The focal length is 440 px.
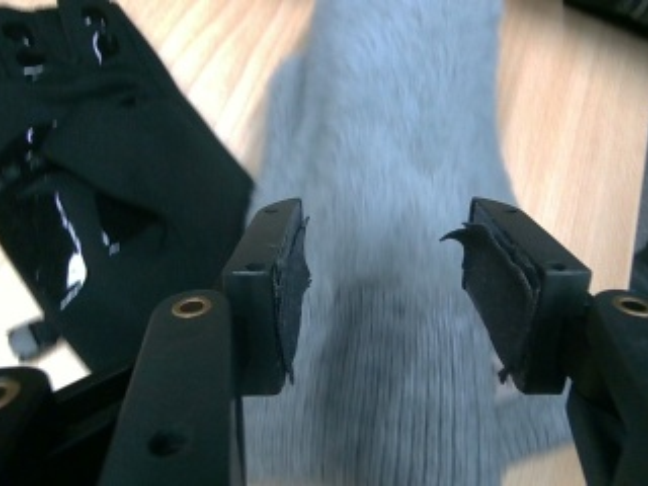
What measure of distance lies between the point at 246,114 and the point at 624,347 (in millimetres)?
194

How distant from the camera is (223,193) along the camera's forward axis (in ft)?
0.631

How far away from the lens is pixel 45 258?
0.173m

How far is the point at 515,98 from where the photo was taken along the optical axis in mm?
234

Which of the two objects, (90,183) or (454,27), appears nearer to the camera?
(90,183)

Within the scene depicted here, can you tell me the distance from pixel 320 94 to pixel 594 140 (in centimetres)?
15.0

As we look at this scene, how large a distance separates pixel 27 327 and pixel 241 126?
0.398 ft

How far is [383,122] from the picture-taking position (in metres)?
0.203

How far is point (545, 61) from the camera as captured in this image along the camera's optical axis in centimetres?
24.4

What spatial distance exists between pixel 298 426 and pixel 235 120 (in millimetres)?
141

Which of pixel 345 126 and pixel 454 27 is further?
pixel 454 27

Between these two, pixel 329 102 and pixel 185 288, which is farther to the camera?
pixel 329 102

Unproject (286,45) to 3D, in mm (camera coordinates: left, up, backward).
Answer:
(20, 105, -235)

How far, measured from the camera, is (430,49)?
22.3 cm

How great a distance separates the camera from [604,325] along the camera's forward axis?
6.5cm

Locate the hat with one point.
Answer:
(393, 130)

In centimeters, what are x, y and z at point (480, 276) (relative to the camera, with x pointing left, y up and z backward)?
(-3.8, -0.8, -10.3)

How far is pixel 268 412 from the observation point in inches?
6.65
